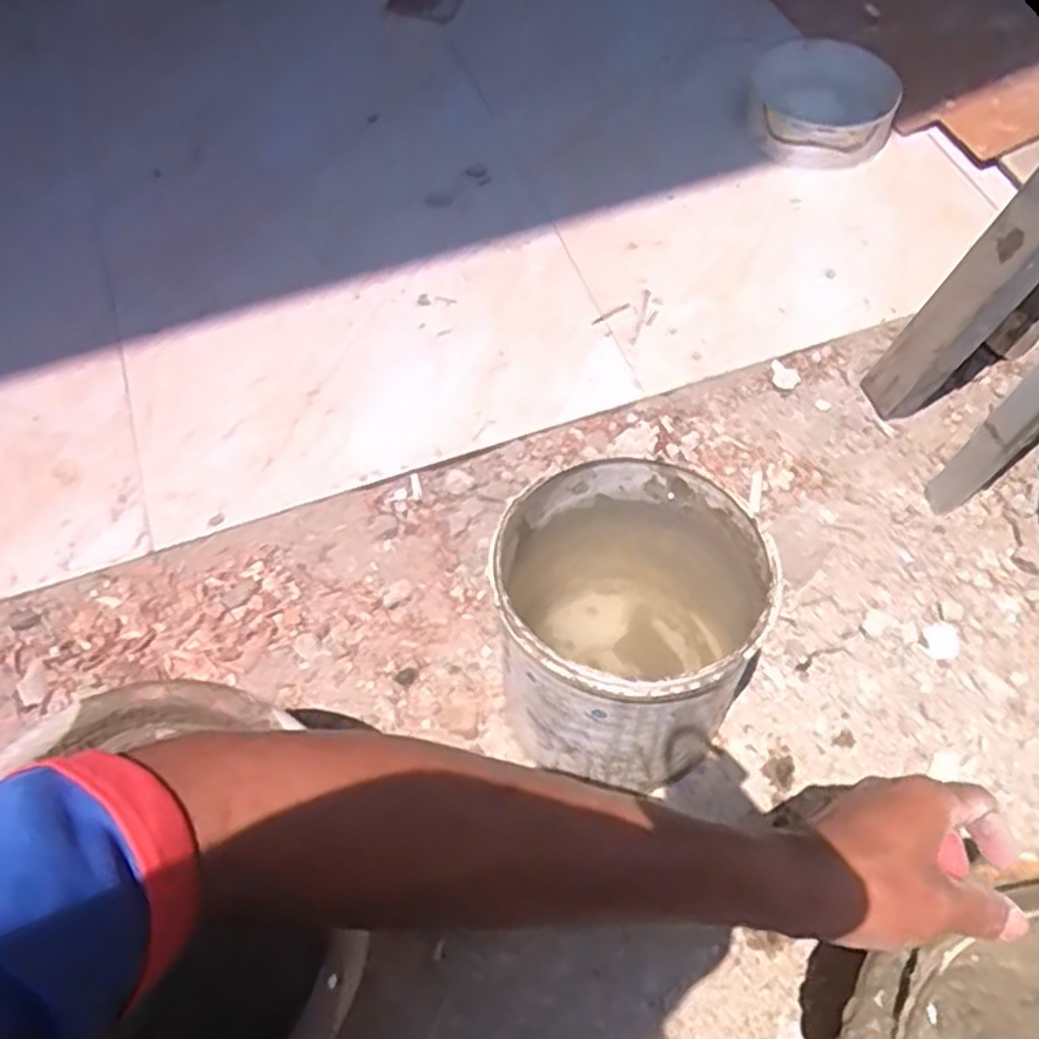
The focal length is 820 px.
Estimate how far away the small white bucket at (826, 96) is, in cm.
99.4
